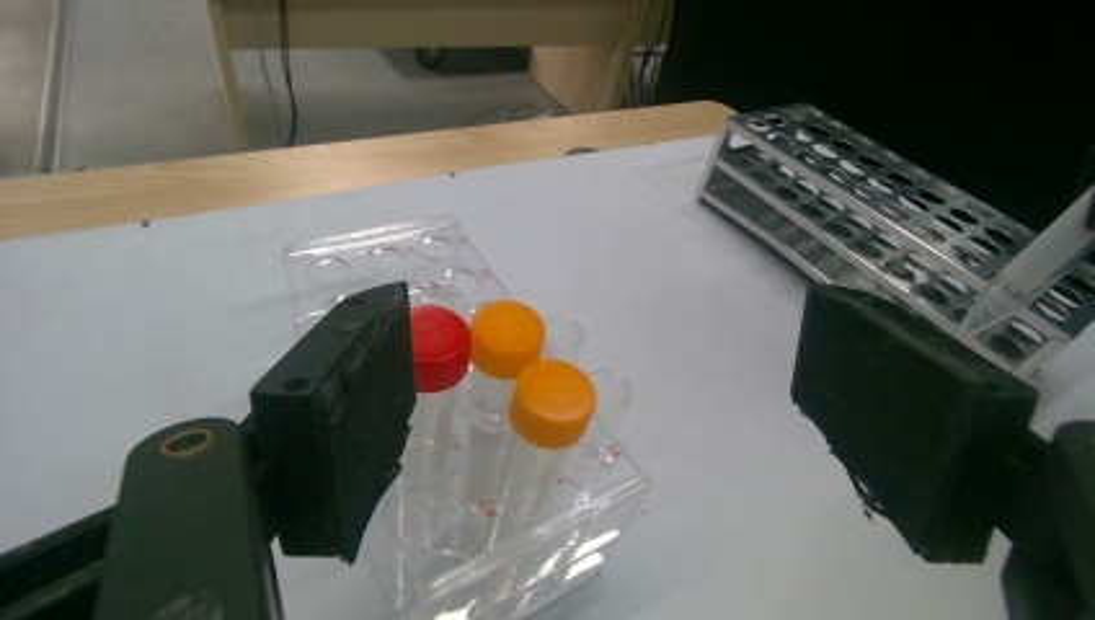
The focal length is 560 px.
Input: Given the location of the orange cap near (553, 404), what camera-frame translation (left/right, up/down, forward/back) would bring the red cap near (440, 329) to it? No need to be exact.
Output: 28 millimetres to the right, then 18 millimetres down, then 3 millimetres back
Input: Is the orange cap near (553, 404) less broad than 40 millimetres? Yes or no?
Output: yes
